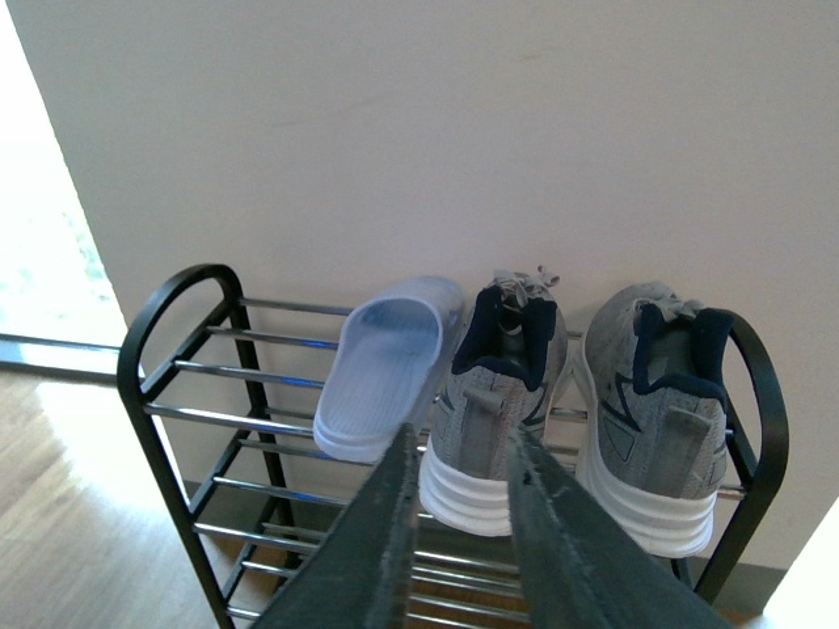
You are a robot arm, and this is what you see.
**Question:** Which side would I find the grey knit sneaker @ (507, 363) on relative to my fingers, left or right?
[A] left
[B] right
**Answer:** [B] right

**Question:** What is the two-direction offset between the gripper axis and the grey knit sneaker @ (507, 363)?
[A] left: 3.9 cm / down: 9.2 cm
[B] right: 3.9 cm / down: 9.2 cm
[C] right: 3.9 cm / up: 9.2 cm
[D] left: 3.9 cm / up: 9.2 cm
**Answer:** [B] right: 3.9 cm / down: 9.2 cm

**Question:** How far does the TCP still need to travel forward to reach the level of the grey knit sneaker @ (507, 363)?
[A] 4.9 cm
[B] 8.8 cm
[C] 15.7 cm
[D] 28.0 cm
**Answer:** [C] 15.7 cm

